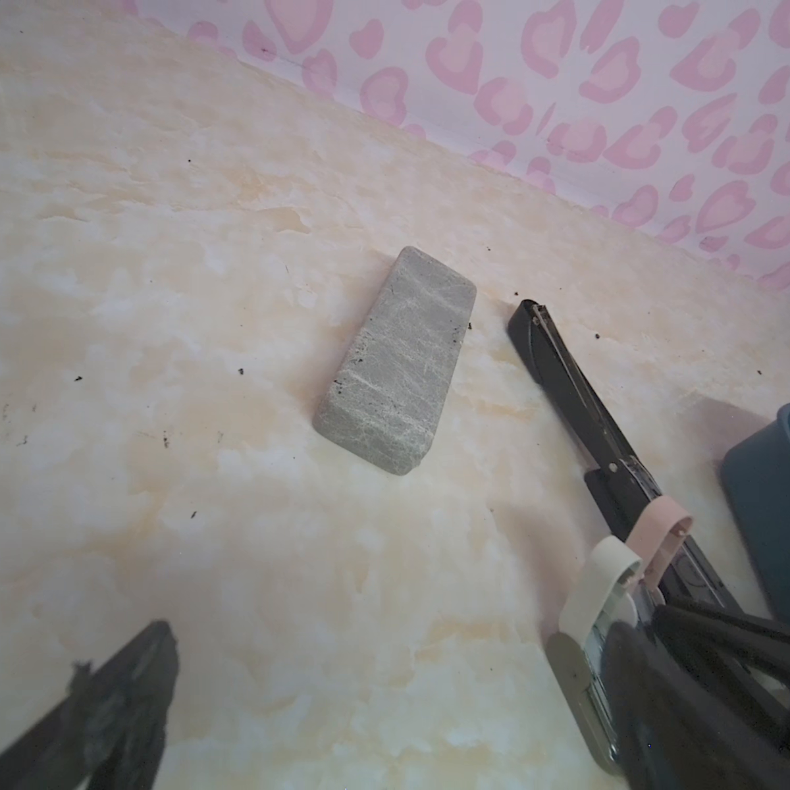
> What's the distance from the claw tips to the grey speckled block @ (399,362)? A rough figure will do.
19 cm
